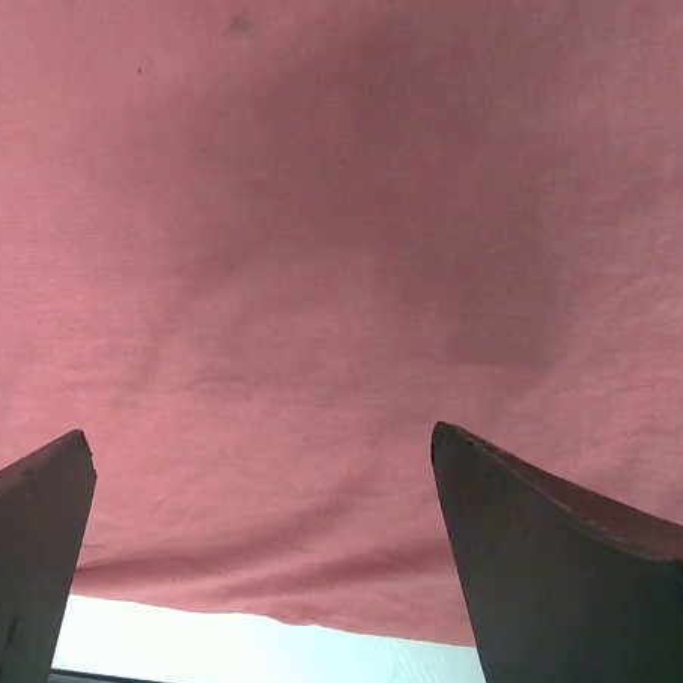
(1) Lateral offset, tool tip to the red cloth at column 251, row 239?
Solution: 0.4 cm to the left
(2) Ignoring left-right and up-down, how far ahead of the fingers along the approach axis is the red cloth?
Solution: Approx. 6.0 cm
